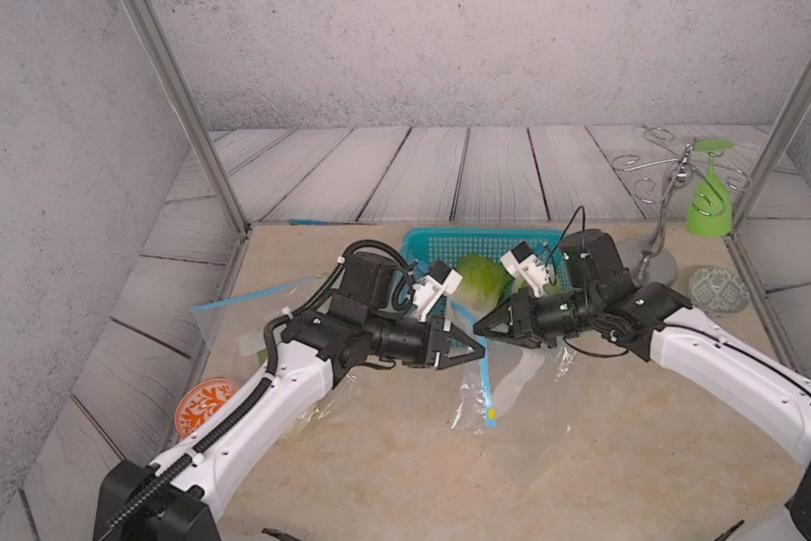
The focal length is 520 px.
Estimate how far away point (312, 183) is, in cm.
118.8
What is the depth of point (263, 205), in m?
1.239
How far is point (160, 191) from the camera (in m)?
0.961
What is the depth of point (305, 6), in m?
0.901
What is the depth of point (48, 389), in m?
0.689
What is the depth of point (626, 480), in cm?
85.6
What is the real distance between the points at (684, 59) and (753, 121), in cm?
22.8
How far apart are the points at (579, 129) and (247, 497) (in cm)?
91.7
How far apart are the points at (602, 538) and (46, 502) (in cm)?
77.9
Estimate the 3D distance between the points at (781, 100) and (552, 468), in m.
0.834
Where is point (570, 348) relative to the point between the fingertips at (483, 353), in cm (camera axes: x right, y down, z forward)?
11.1, -1.5, -5.0
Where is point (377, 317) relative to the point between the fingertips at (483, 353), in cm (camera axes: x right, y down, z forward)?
-13.8, -5.7, -6.5
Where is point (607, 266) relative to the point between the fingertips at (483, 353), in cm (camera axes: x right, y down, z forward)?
14.3, -12.2, -10.4
